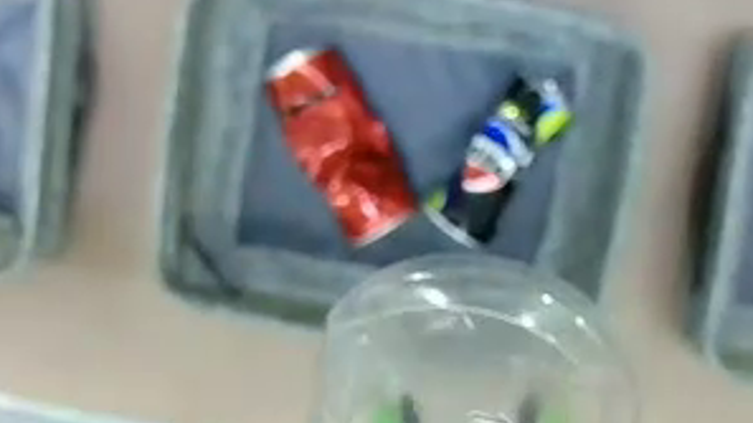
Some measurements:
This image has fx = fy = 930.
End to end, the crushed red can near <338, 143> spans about thirteen centimetres.
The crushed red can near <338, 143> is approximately six centimetres in width.
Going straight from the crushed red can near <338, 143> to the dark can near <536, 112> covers twelve centimetres.
